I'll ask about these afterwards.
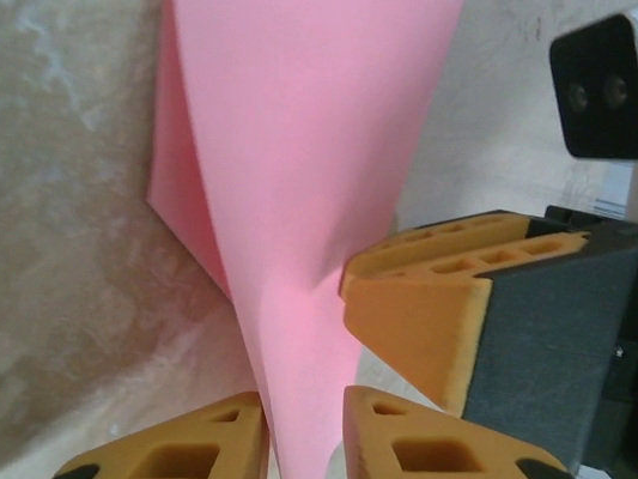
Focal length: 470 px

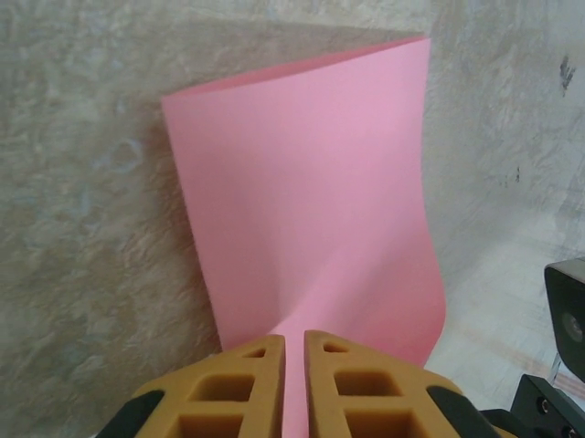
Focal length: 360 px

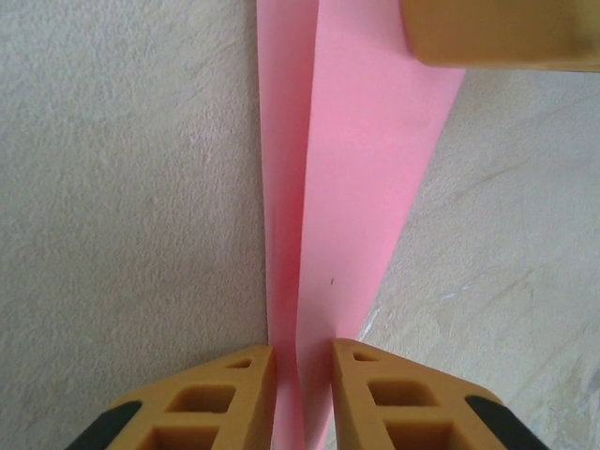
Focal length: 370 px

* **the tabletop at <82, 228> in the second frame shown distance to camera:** 7 cm
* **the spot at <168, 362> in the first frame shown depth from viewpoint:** 10 cm
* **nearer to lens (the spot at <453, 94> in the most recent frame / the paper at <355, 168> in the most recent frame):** the paper at <355, 168> in the most recent frame
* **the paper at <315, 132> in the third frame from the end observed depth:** 12 cm
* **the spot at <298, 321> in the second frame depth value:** 11 cm
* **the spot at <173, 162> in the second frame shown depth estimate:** 7 cm
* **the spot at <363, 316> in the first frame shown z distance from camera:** 13 cm
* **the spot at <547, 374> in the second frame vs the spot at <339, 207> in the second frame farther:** the spot at <547, 374> in the second frame
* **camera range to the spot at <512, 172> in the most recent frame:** 13 cm
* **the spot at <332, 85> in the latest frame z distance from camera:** 8 cm
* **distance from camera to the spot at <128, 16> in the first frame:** 7 cm
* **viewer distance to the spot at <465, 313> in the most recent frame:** 13 cm
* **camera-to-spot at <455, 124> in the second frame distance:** 15 cm
